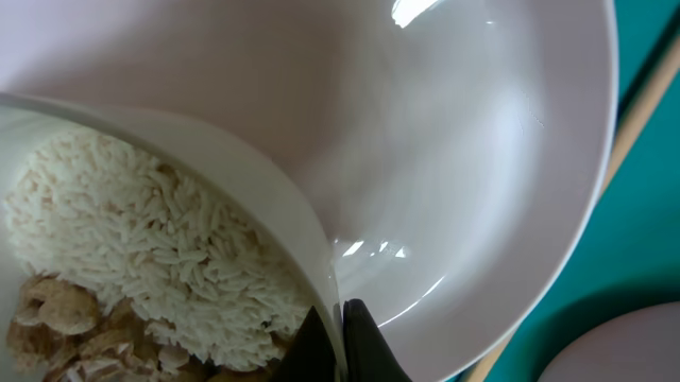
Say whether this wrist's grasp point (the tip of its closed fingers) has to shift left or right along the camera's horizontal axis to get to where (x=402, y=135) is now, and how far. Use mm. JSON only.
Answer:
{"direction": "right", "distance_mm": 18}

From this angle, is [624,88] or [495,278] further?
[495,278]

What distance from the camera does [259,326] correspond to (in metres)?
0.103

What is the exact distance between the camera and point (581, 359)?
0.387ft

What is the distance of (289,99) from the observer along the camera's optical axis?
3.65 inches

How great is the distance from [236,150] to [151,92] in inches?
1.06

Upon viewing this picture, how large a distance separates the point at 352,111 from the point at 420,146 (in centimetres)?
2.2

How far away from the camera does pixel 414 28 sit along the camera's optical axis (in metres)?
0.086

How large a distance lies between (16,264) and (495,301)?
147 millimetres

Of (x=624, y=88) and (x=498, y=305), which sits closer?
(x=624, y=88)

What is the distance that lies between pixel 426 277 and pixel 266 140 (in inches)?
2.69

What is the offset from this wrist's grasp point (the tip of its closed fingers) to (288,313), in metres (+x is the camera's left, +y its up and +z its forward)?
(0.015, -0.002, 0.007)

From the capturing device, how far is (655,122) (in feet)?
0.318

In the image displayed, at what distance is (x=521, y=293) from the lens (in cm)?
11.4

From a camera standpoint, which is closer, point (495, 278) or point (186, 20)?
point (186, 20)

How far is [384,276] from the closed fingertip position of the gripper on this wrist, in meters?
0.025

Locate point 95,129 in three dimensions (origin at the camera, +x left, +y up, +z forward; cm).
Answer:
(6.3, 1.6, 8.7)

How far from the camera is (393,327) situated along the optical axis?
123 mm

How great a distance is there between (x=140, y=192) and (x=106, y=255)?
2.2cm

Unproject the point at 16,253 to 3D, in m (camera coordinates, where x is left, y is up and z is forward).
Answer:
(0.092, -0.017, 0.097)

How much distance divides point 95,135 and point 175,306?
2.06 inches

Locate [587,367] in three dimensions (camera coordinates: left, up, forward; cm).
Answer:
(-8.2, -5.9, 11.4)

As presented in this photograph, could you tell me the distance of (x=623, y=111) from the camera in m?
0.095

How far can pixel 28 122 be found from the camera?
0.085 metres

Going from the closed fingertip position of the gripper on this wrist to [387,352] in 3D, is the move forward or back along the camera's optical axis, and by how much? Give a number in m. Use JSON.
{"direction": "back", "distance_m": 0.032}
